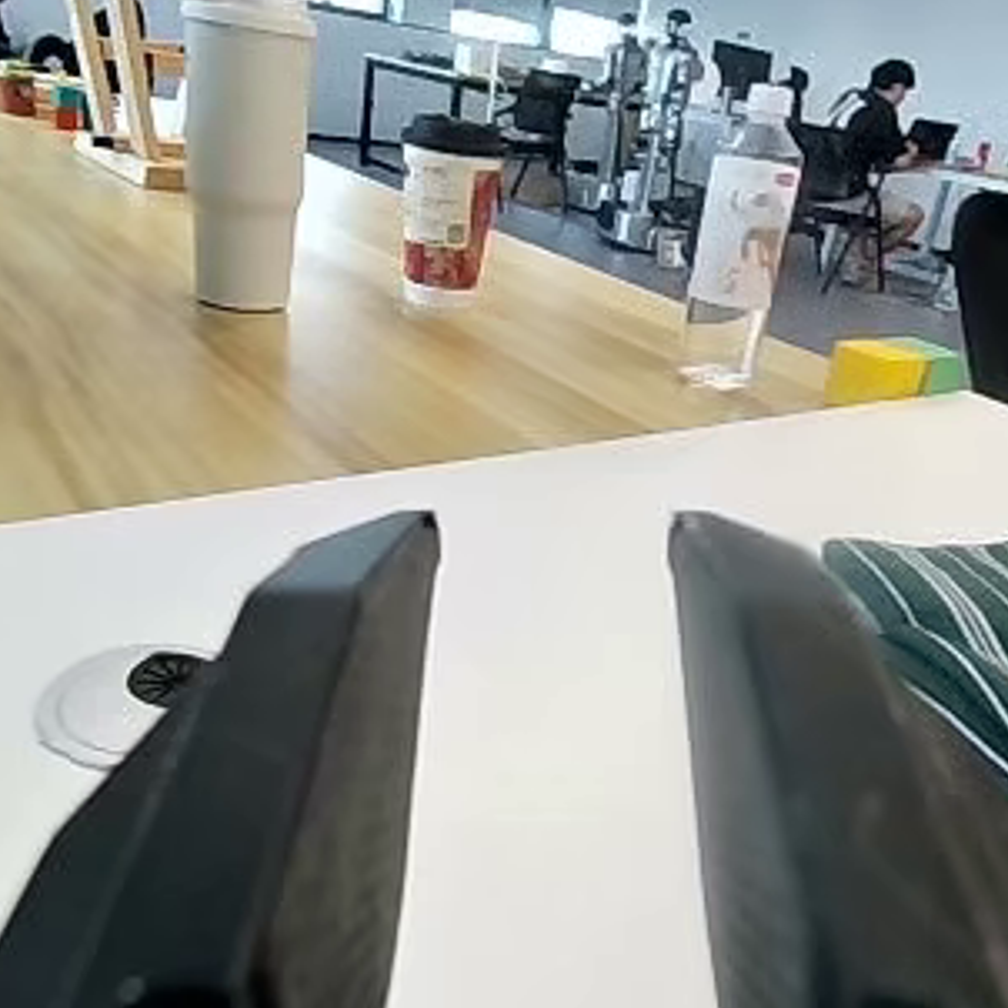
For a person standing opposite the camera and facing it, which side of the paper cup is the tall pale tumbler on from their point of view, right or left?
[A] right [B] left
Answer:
[A]
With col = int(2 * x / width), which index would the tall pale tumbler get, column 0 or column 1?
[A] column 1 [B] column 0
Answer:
[B]
